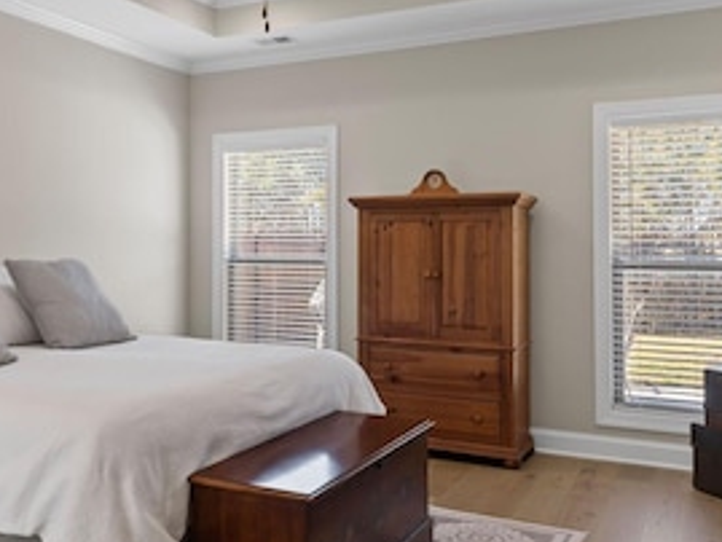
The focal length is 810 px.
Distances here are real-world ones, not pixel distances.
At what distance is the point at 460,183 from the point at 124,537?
363cm

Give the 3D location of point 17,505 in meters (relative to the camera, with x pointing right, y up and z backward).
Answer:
(-0.98, -0.67, -2.21)

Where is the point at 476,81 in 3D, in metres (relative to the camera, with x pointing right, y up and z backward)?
(0.69, 1.20, -5.29)

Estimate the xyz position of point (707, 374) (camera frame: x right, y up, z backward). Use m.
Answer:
(1.69, -0.51, -4.43)

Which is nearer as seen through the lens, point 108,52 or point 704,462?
point 704,462

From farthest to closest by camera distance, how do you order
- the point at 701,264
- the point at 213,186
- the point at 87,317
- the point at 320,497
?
1. the point at 213,186
2. the point at 701,264
3. the point at 87,317
4. the point at 320,497

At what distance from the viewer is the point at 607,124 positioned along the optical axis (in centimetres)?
502

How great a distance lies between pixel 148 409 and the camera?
242cm

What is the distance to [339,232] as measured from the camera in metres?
5.66

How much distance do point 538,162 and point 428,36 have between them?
1.08 m

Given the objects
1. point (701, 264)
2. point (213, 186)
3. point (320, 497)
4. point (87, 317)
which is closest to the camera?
point (320, 497)

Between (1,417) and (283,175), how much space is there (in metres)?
3.73

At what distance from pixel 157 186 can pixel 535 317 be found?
273 cm

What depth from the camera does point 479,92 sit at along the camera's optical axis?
5.28m

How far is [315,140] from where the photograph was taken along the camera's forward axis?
570 centimetres

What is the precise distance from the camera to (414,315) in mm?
5027

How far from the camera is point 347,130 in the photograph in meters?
5.60

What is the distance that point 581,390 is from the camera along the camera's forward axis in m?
5.11

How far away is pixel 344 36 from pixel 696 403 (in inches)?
120

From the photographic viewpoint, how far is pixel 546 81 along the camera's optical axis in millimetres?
5138

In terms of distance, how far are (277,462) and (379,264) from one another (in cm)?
256

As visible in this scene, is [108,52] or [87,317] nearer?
[87,317]

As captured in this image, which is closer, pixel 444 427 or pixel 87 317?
pixel 87 317
